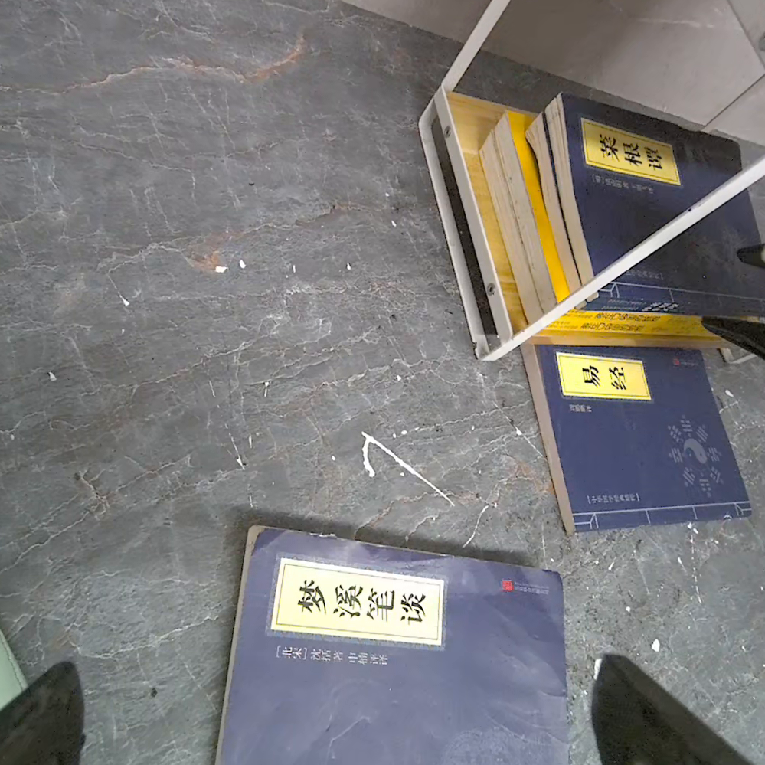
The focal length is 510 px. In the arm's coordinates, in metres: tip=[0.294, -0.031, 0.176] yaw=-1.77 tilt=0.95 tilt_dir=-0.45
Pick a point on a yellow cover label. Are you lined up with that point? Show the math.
Yellow cover label: pixel (344, 602)
Where the gripper would land if it went straight down: (215, 679)
Gap right in the image ≈ 0.058 m
Gap up in the image ≈ 0.032 m
Image right, in the arm's axes = (cos(yaw), sin(yaw)) = (cos(-1.77), sin(-1.77)) = (-0.198, -0.980)
Image up, in the arm's axes = (-sin(yaw), cos(yaw)) = (0.980, -0.198)
Move = gap right · image right + gap up · image up = 0.058 · (-0.198, -0.980) + 0.032 · (0.980, -0.198) = (0.020, -0.063) m
New position = tip + move = (0.294, -0.031) + (0.020, -0.063) = (0.314, -0.094) m
Distance to move = √(0.020² + (-0.063)²) = 0.066 m
Lined up (within 0.02 m)? 0.066 ≥ 0.02, so no
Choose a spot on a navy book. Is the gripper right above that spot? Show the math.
Navy book: pixel (390, 755)
Where the gripper would land if it went straight down: (215, 679)
Gap right in the image ≈ 0.084 m
Gap up in the image ≈ -0.031 m
Image right, in the arm's axes = (cos(yaw), sin(yaw)) = (cos(-1.77), sin(-1.77)) = (-0.198, -0.980)
Image up, in the arm's axes = (-sin(yaw), cos(yaw)) = (0.980, -0.198)
Move = gap right · image right + gap up · image up = 0.084 · (-0.198, -0.980) + (-0.031) · (0.980, -0.198) = (-0.047, -0.076) m
New position = tip + move = (0.294, -0.031) + (-0.047, -0.076) = (0.247, -0.107) m
Distance to move = √((-0.047)² + (-0.076)²) = 0.089 m
Lined up (within 0.02 m)? 0.089 ≥ 0.02, so no
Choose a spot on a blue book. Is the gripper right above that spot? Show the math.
Blue book: pixel (641, 455)
Where the gripper would land if it went straight down: (215, 679)
Gap right in the image ≈ 0.292 m
Gap up in the image ≈ 0.132 m
Image right, in the arm's axes = (cos(yaw), sin(yaw)) = (cos(-1.77), sin(-1.77)) = (-0.198, -0.980)
Image up, in the arm's axes = (-sin(yaw), cos(yaw)) = (0.980, -0.198)
Move = gap right · image right + gap up · image up = 0.292 · (-0.198, -0.980) + 0.132 · (0.980, -0.198) = (0.072, -0.312) m
New position = tip + move = (0.294, -0.031) + (0.072, -0.312) = (0.366, -0.343) m
Distance to move = √(0.072² + (-0.312)²) = 0.320 m
Lined up (within 0.02 m)? 0.320 ≥ 0.02, so no
